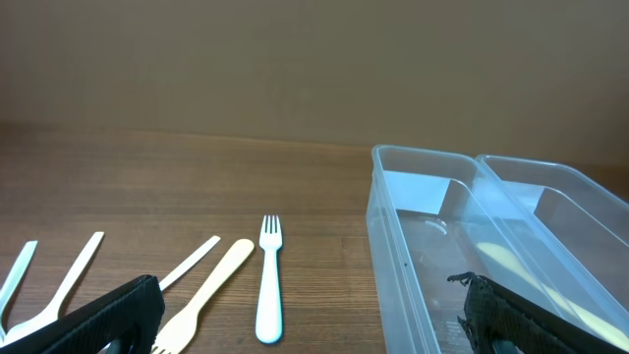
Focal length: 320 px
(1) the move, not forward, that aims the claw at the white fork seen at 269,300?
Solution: Left 0.042 metres and down 0.157 metres.
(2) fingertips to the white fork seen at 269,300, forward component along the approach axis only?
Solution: 0.142 metres.
